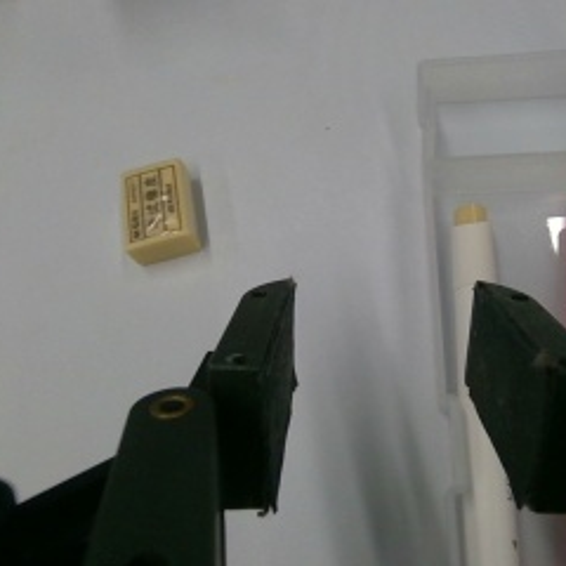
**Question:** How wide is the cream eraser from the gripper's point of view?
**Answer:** 2.3 cm

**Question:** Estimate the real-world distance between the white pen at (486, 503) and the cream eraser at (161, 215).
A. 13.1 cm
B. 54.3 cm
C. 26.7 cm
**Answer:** A.

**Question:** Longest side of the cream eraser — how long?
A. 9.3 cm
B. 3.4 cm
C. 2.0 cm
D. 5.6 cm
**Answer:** B.

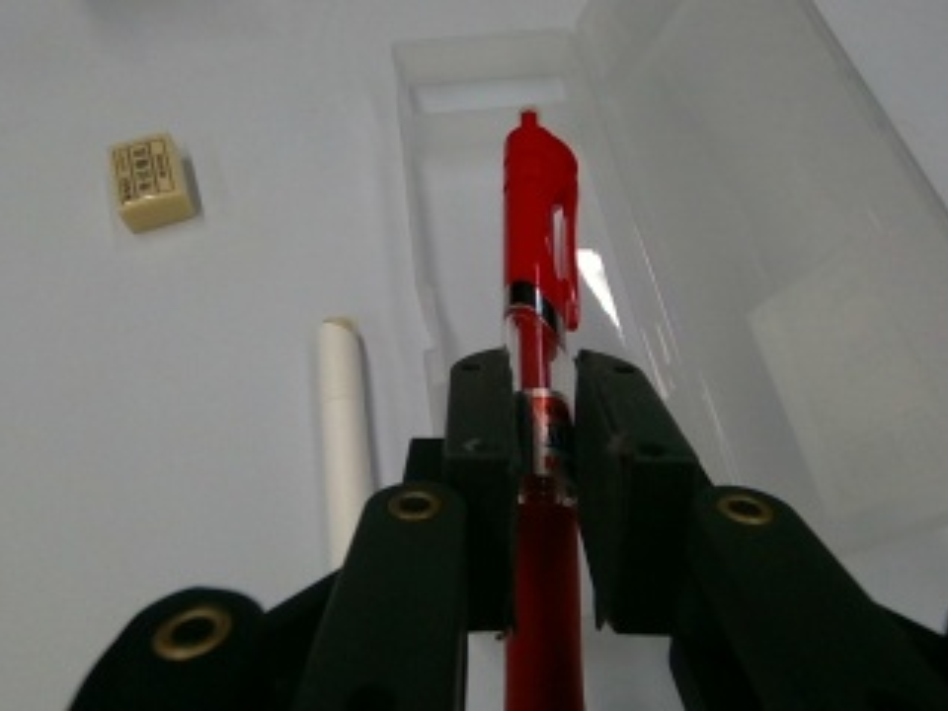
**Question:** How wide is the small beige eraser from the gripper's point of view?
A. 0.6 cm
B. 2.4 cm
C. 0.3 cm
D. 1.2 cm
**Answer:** B.

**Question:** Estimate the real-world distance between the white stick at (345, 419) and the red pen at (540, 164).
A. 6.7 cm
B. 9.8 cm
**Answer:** B.

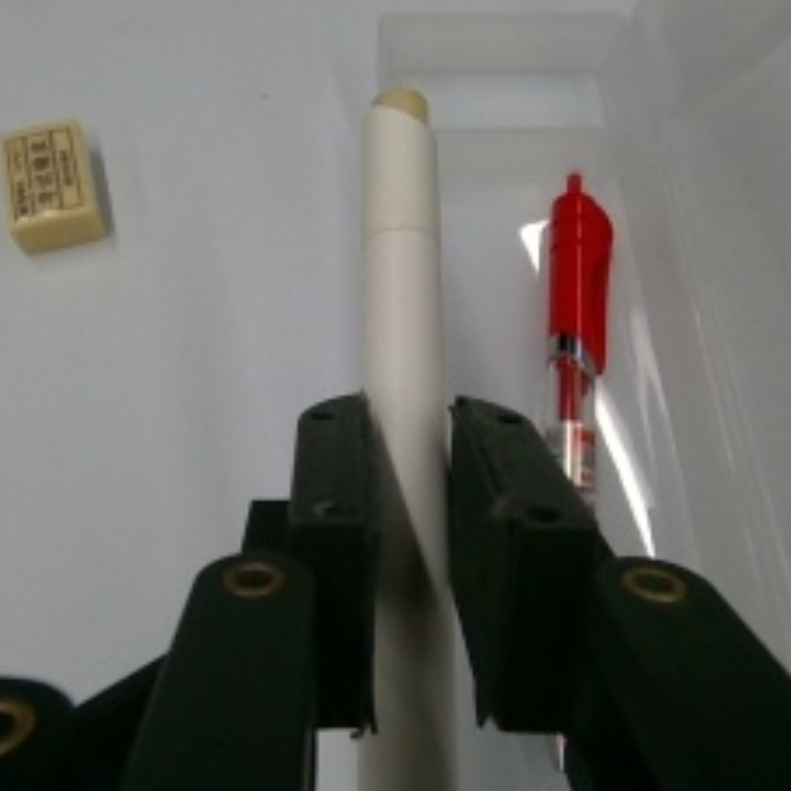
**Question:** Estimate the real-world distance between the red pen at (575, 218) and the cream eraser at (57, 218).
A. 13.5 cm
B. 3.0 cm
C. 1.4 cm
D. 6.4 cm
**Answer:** A.

